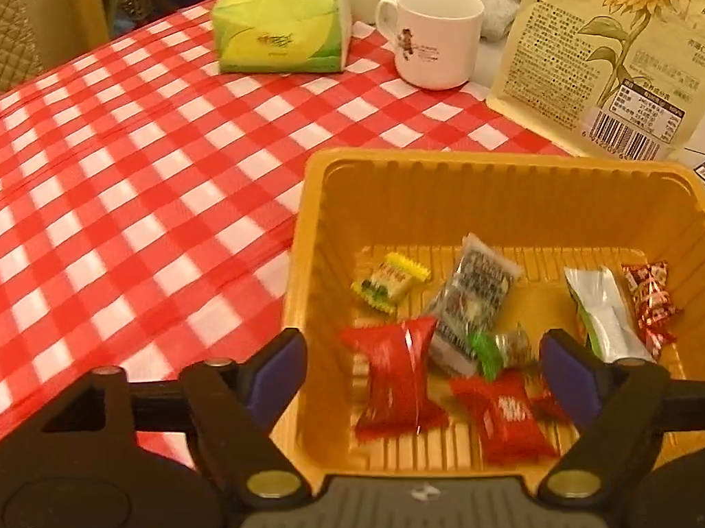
1. In a left-right flipped copy of this picture, which side would the grey packet near 473,297 be on relative to the silver packet near 607,311, right or left?
[A] right
[B] left
[A] right
2. If the red-and-white sweet near 651,304 and the grey packet near 473,297 were packed into a tray keeping their left-to-right order from the photo, which end would the grey packet near 473,297 go in, left or right?
[A] left
[B] right
[A] left
3. Where would you grab the sunflower-seed bag near 638,12, its right or left side, to pull it in toward the middle of the image?
[A] left
[B] right
[A] left
4. If objects are stored in an array ordered by image column, with index 0 at the left, which gets index 0: the small yellow sweet near 390,282 or the red-and-white sweet near 651,304?
[A] the red-and-white sweet
[B] the small yellow sweet
[B] the small yellow sweet
5. To drag the sunflower-seed bag near 638,12 toward the middle of the image, which side of it do you hold, left or right?
[A] right
[B] left
[B] left
